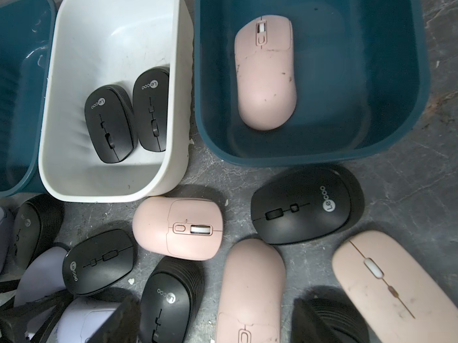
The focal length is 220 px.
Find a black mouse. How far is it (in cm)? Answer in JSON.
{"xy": [170, 308], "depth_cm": 21.3}
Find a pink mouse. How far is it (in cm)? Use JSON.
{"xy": [250, 308], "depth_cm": 18.6}
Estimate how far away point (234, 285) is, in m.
0.197
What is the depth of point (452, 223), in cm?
18.2
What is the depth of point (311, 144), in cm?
21.9
